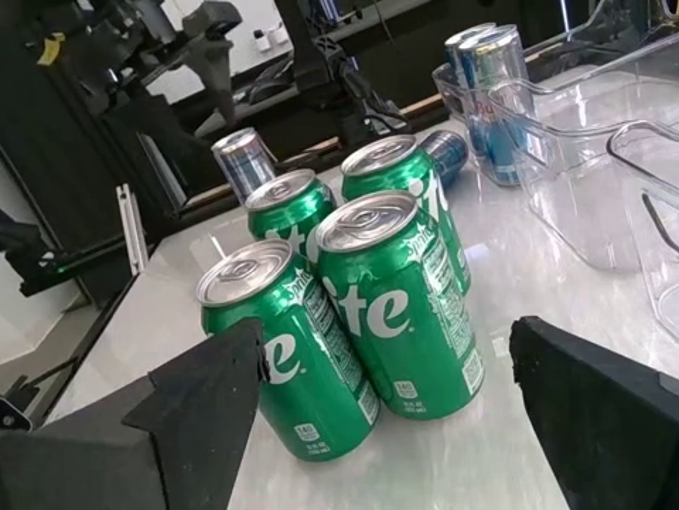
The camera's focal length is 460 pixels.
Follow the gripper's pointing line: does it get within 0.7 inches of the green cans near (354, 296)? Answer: no
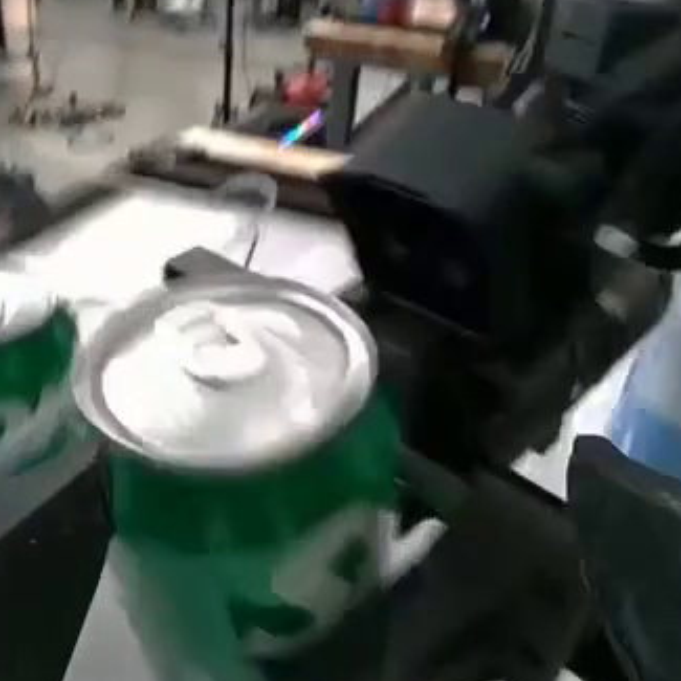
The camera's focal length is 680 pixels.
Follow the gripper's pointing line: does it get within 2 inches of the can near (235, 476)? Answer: yes
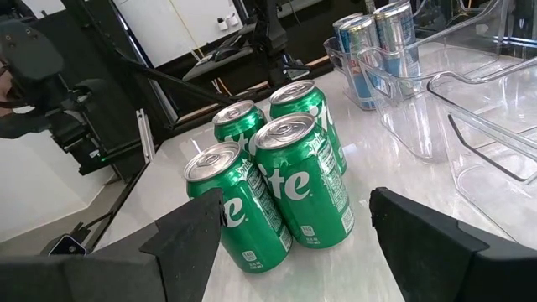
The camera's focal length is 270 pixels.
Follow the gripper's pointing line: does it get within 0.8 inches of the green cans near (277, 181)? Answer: no
